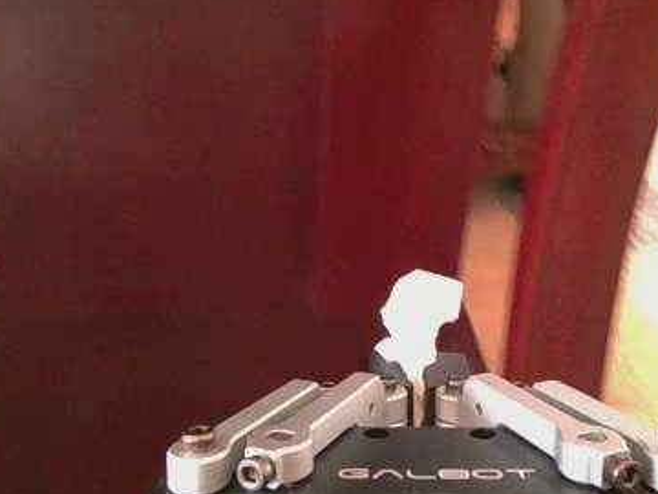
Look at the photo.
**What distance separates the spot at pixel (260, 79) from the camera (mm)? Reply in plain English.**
From where the picture was taken, the spot at pixel (260, 79) is about 731 millimetres away.

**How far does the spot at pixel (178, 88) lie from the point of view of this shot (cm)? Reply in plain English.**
In this image, the depth of the spot at pixel (178, 88) is roughly 71.9 centimetres.

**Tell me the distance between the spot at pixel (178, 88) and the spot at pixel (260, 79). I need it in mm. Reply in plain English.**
The Euclidean distance from the spot at pixel (178, 88) to the spot at pixel (260, 79) measures 83 millimetres.

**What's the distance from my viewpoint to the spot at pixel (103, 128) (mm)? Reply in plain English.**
The estimated depth of the spot at pixel (103, 128) from the camera is 720 millimetres.

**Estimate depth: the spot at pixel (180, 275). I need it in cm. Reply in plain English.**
The z-distance from the camera to the spot at pixel (180, 275) is 81.9 centimetres.

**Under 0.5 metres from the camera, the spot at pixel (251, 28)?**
No.

